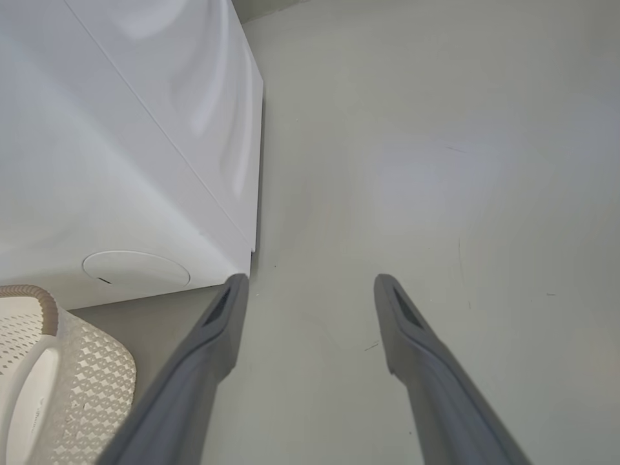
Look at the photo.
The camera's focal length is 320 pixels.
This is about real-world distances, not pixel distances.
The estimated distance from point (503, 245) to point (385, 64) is 40.0 centimeters.
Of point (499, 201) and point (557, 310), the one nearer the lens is point (557, 310).
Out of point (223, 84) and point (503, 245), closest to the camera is point (503, 245).
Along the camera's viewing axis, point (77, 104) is 17.0 centimeters out.
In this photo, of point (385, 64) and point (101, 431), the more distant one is point (385, 64).
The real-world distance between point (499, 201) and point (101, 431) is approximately 47.8 centimeters.
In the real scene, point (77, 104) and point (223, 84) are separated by 24.5 centimeters, point to point.
